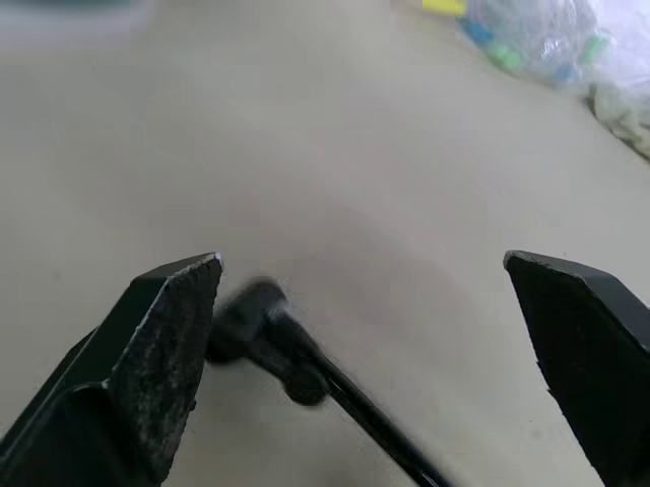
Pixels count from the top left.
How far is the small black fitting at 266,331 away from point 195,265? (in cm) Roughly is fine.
4 cm
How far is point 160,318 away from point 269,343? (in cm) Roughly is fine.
6 cm
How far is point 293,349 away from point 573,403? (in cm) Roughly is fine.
7 cm
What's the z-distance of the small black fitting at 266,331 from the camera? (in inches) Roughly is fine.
5 in
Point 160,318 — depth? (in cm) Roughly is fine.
7 cm
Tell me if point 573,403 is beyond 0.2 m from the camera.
No
